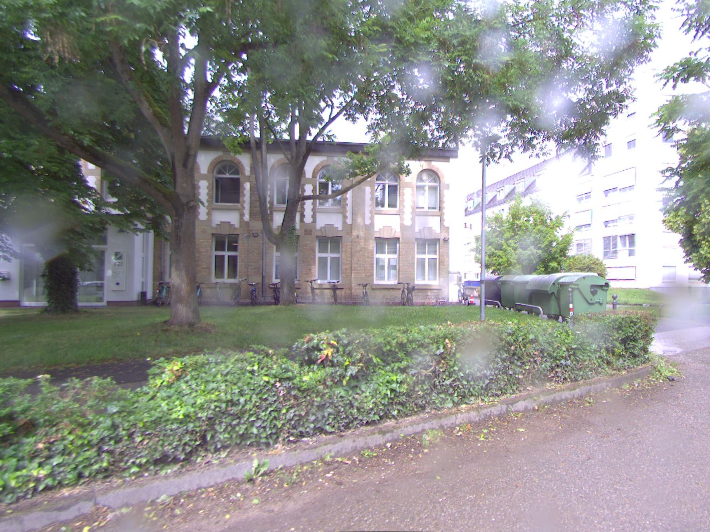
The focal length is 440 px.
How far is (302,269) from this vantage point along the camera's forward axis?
21797 mm

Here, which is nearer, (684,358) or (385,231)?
(684,358)

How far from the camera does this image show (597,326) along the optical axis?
5571 millimetres

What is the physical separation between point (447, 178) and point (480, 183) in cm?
1207

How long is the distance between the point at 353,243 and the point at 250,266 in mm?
5079

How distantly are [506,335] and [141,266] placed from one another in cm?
1965

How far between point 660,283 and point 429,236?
29.1 meters

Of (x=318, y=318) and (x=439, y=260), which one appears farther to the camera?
(x=439, y=260)

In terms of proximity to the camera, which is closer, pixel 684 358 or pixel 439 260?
pixel 684 358

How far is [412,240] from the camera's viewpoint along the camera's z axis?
22.4 m

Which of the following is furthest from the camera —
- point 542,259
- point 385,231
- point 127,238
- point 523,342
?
point 542,259

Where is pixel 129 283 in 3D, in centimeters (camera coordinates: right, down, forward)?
(-955, 72, 1931)

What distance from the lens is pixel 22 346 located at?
6.90 metres

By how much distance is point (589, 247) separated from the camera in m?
45.8

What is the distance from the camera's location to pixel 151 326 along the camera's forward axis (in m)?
8.37

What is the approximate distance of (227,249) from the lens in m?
21.8

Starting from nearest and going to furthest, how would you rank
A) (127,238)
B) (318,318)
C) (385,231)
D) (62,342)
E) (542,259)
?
(62,342) < (318,318) < (127,238) < (385,231) < (542,259)

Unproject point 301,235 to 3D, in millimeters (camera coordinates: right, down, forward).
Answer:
(-2636, -1436, 21801)

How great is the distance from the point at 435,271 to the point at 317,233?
6.39 m

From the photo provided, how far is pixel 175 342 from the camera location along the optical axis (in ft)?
23.7

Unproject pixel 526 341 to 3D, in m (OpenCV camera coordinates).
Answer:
(1.95, 0.82, 4.84)

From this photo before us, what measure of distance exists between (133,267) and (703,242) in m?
29.8

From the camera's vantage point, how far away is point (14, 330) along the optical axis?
8.51 metres
